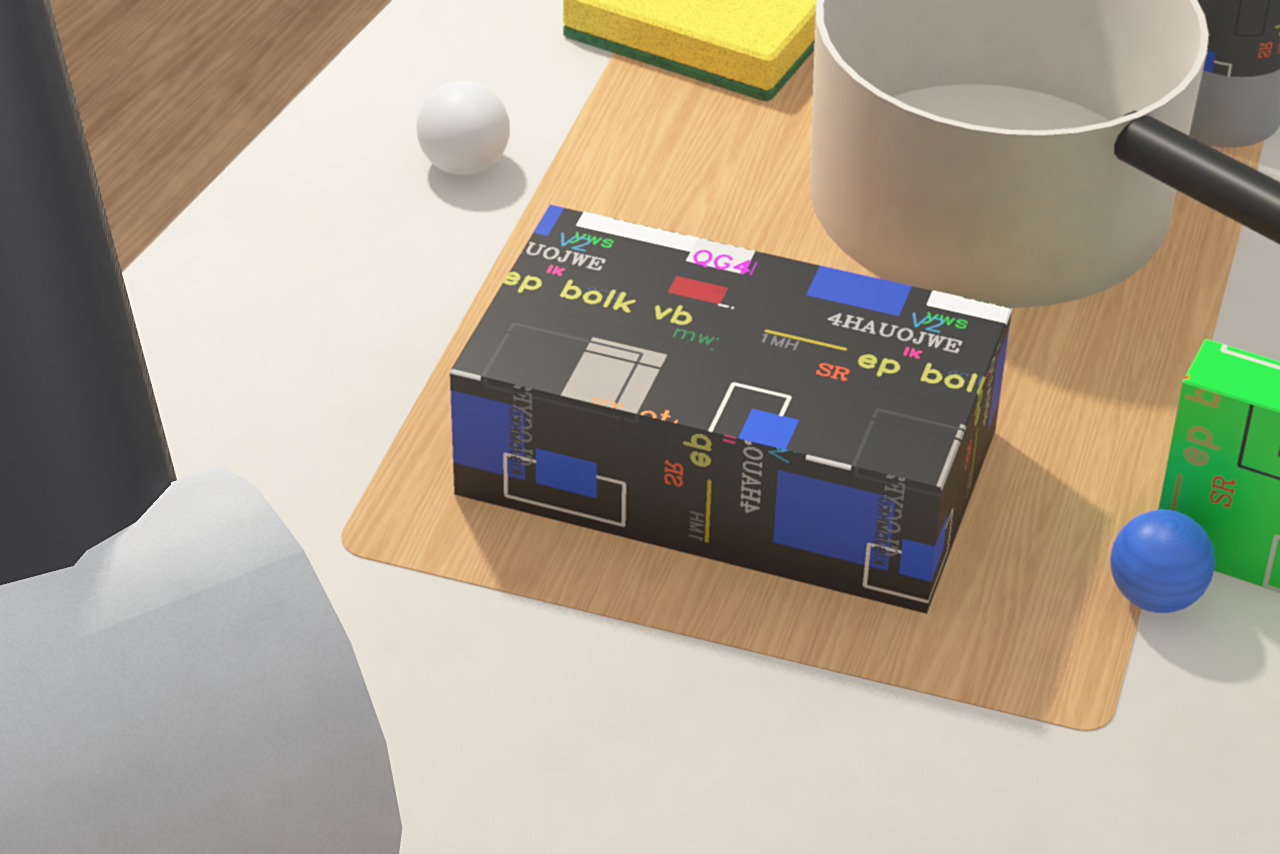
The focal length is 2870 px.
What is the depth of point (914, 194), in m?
1.222
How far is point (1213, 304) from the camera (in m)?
1.254
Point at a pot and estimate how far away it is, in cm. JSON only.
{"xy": [1015, 184], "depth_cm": 120.3}
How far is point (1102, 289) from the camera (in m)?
1.259
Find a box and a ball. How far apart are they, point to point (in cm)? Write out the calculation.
Box: pixel (730, 405), depth ≈ 109.8 cm
Ball: pixel (1162, 561), depth ≈ 108.7 cm
Gap in the image plane ≈ 17.4 cm
Depth gap = 109.8 − 108.7 = 1.1 cm
Total distance = √(gap in the image plane² + depth gap²) = √(17.4² + 1.1²) = 17.4 cm
